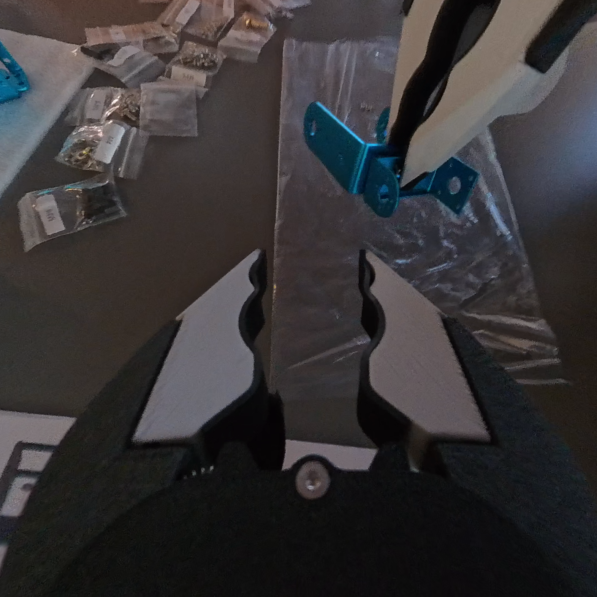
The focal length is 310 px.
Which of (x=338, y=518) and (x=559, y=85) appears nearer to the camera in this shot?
(x=338, y=518)

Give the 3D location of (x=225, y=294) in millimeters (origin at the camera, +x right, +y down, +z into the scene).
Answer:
(-24, -2, 104)

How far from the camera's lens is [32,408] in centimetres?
17.1

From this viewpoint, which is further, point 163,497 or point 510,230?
point 510,230

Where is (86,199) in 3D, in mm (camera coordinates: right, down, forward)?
(-140, -66, 209)

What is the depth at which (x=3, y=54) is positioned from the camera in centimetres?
23.0

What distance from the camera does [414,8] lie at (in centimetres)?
11.8

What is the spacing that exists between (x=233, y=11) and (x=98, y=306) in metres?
0.300

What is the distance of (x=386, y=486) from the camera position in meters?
0.052

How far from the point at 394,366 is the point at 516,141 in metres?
0.274

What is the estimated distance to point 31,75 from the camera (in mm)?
247

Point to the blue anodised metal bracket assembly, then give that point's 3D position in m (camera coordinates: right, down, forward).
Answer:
(371, 161), at (0.035, -0.065, 0.139)

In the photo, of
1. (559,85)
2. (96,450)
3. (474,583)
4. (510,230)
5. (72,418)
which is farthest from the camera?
(559,85)

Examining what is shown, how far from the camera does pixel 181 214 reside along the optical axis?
0.695 feet

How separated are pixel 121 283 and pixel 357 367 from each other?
0.498ft

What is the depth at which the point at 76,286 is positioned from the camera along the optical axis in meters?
0.194

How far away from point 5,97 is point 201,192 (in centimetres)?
16.4

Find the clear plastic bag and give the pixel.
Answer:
[446,272]

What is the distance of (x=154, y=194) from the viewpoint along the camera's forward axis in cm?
21.6
